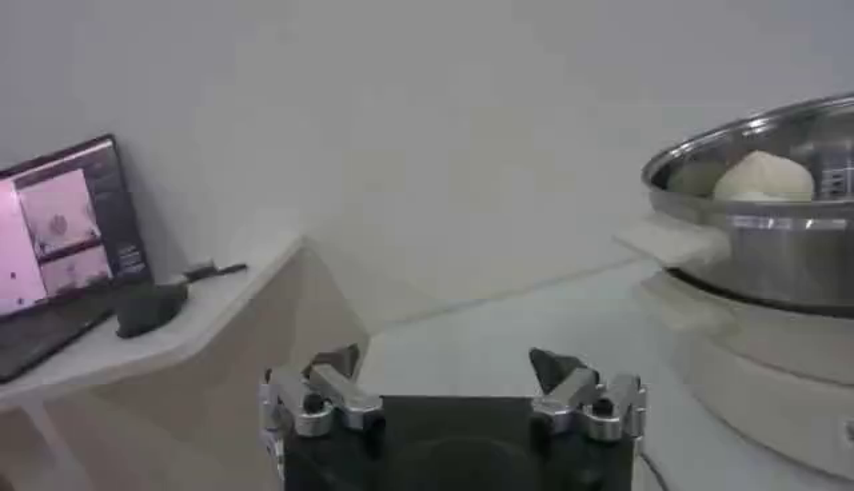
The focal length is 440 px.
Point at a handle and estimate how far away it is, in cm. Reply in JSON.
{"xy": [681, 243], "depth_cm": 31.2}
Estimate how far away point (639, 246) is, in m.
0.337
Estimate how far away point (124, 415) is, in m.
0.887
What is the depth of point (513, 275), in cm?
73.8
